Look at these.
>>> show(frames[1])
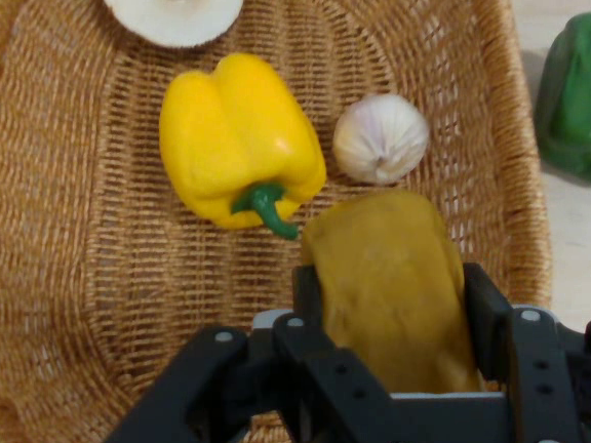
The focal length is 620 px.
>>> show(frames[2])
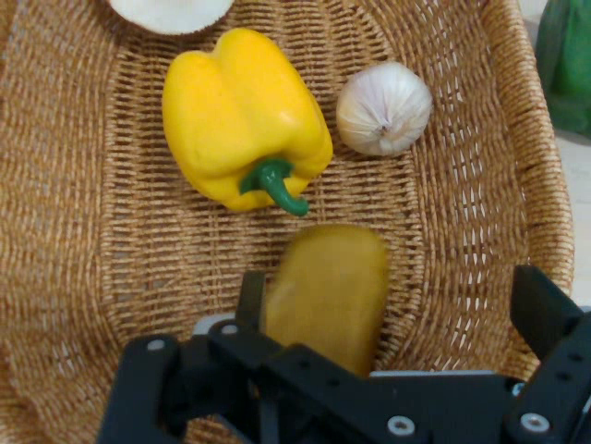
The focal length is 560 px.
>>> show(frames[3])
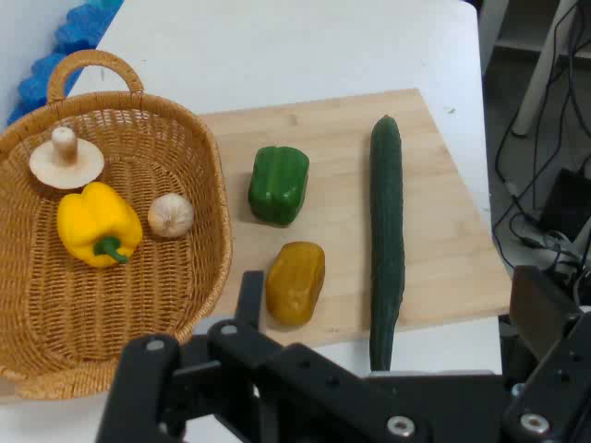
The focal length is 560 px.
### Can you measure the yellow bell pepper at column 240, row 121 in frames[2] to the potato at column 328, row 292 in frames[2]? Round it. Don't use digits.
nine centimetres

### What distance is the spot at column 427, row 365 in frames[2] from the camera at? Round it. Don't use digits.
twenty-seven centimetres

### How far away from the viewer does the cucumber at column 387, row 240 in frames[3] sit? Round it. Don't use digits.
sixty centimetres

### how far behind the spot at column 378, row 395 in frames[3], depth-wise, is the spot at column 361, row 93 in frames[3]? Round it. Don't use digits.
seventy centimetres

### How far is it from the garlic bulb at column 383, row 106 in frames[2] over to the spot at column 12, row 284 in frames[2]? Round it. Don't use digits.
twenty centimetres

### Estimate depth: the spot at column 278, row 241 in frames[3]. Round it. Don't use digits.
sixty-four centimetres

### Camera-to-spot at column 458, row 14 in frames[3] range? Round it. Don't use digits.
ninety-two centimetres

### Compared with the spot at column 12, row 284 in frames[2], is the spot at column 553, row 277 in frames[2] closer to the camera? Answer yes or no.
yes

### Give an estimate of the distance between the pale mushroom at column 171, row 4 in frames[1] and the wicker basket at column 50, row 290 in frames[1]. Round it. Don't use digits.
seventeen centimetres

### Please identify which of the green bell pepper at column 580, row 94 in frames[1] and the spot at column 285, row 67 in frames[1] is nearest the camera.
the green bell pepper at column 580, row 94 in frames[1]

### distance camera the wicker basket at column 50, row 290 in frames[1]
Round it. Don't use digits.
thirty-one centimetres

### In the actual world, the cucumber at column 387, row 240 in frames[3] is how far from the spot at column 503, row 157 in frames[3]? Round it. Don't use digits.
one hundred twenty centimetres

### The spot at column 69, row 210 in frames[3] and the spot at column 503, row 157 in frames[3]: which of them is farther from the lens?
the spot at column 503, row 157 in frames[3]

